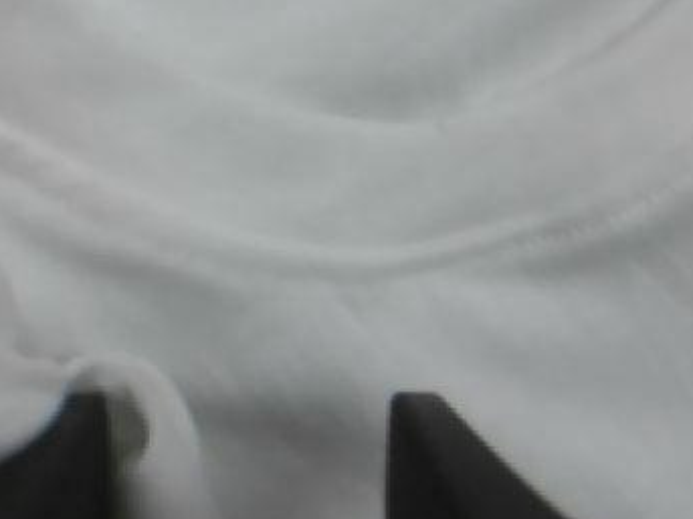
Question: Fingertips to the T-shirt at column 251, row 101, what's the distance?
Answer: Looks like 4.9 centimeters.

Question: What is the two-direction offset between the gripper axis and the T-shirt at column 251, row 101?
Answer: Shift 0.1 centimeters left and 3.6 centimeters up.

